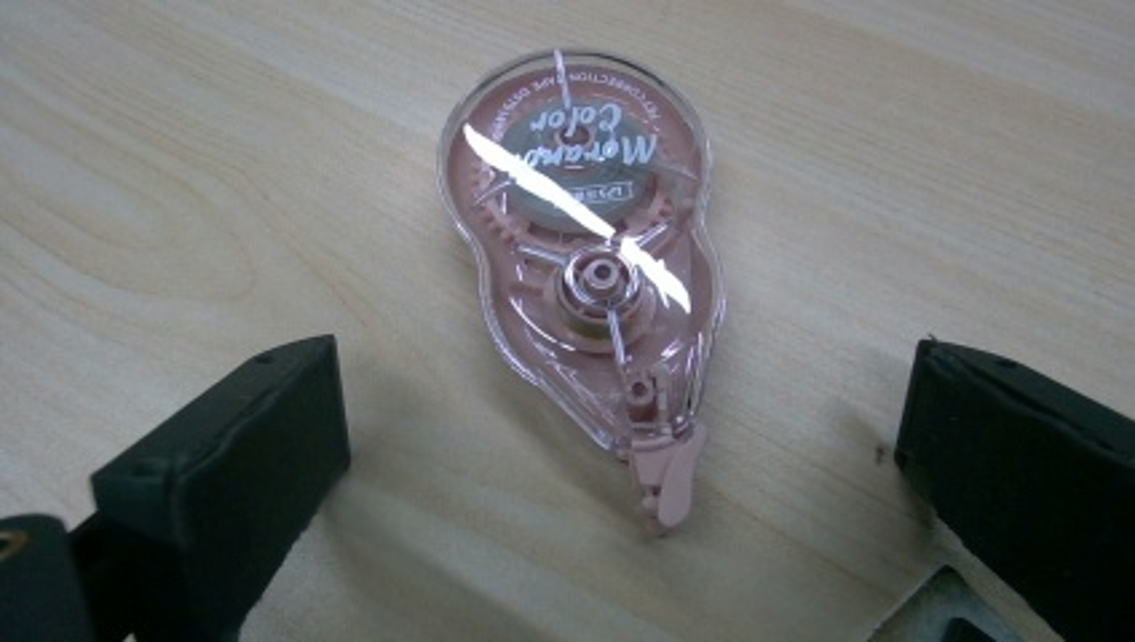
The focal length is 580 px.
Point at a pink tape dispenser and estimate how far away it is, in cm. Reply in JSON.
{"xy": [574, 159], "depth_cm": 10.6}
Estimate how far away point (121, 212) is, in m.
0.121
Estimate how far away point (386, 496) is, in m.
0.098
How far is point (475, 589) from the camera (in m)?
0.092
